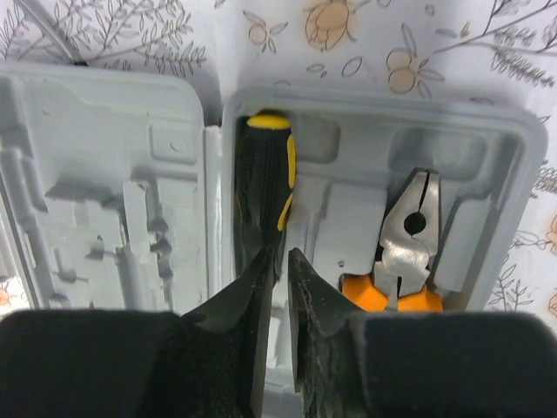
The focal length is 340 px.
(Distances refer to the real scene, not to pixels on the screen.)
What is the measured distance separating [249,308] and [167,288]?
5.33 inches

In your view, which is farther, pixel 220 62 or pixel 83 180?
pixel 83 180

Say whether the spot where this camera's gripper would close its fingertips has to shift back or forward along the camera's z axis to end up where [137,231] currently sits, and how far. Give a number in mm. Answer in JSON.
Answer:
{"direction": "forward", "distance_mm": 29}

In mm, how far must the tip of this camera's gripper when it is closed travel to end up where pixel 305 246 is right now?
17

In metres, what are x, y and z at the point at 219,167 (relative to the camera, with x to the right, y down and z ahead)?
(-0.027, -0.020, 0.149)

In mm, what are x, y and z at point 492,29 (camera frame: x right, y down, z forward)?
(80, -69, 127)

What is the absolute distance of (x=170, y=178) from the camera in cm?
17.3

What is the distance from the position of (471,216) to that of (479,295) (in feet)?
0.116

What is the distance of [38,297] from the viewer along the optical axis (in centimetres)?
21.5

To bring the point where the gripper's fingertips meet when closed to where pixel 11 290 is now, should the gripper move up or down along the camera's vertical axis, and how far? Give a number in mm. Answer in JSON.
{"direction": "down", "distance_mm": 39}

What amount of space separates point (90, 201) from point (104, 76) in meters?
0.068

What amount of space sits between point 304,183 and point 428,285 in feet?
0.250

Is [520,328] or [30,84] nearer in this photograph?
[520,328]

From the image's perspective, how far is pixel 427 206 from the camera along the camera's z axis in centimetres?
13.8

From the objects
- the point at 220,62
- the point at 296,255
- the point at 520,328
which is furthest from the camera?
the point at 220,62

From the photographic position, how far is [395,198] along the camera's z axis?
145 millimetres

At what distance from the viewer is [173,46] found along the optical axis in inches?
6.07

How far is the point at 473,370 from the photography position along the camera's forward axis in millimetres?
31

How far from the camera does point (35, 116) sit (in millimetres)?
179

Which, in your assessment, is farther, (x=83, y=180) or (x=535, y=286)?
(x=83, y=180)

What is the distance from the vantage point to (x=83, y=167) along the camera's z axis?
0.606 feet

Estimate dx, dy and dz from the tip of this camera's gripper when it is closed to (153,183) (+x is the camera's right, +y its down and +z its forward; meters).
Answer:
(-0.064, -0.034, 0.023)

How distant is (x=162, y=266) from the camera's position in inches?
7.58

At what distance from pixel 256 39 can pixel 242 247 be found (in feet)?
0.307

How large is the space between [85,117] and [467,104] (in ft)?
0.574

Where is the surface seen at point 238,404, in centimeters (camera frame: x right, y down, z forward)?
(-0.8, 3.6, 6.4)

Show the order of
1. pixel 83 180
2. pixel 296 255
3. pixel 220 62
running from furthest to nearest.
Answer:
pixel 83 180 → pixel 220 62 → pixel 296 255
